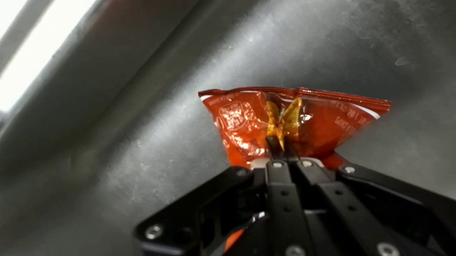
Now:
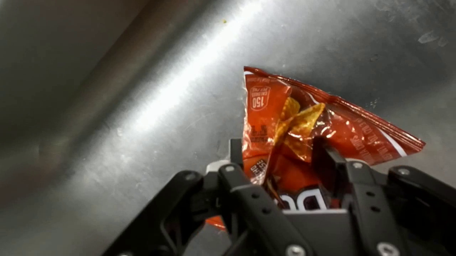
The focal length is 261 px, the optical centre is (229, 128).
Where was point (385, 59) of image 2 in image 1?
[368, 79]
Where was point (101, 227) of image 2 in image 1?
[123, 228]
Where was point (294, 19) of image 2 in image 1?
[290, 46]
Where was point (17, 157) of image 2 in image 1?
[55, 167]
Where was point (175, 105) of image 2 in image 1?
[188, 119]
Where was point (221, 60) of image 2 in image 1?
[228, 80]
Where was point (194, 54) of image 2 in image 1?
[205, 75]
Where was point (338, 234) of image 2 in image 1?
on the gripper
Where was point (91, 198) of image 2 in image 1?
[114, 202]
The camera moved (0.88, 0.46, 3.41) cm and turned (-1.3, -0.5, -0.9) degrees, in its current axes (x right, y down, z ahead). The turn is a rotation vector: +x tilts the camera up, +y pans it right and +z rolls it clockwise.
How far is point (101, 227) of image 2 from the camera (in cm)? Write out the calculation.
Match in image 1: (123, 228)
Lens distortion: small
Corrected for the turn = (123, 228) rotated by (1.3, 0.5, 0.9) degrees = (125, 219)
Disparity in x = 125 − 101 = 24 px
Pixels from centre = 125 − 229 = -104 px
Depth = (focal length × move right − pixels from centre × move ahead) / disparity = (261 × 0.88 − (-104) × 3.41) / 24 = (229.68 − (-354.64)) / 24 = 584.32 / 24 = 24.3 cm
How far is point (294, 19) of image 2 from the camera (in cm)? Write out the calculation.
Match in image 1: (290, 46)
Lens distortion: small
Corrected for the turn = (290, 46) rotated by (1.3, 0.5, 0.9) degrees = (294, 40)
Disparity in y = 40 − 19 = 21 px
Pixels from centre = 40 − 128 = -88 px
Depth = (focal length × move down − pixels from centre × move ahead) / disparity = (261 × 0.46 − (-88) × 3.41) / 21 = (120.06 − (-300.08)) / 21 = 420.14 / 21 = 20.0 cm
